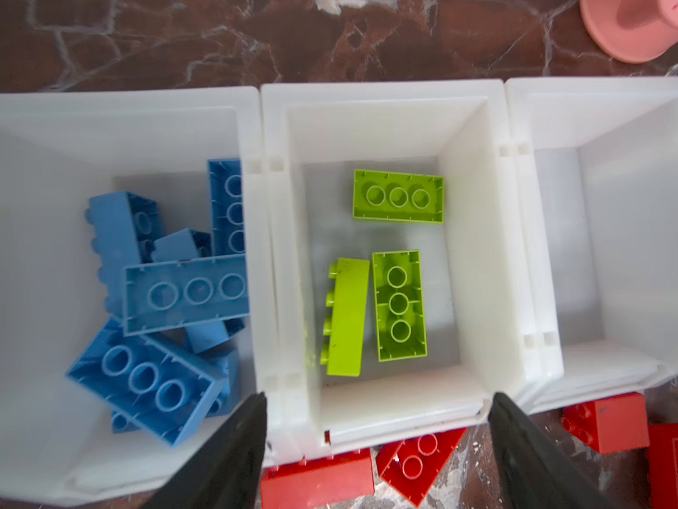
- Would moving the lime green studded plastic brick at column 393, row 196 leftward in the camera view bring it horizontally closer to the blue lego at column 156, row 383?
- yes
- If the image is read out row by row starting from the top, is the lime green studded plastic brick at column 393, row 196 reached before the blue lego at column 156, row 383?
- yes
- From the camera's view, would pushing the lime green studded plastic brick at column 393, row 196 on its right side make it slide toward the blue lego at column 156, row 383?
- yes
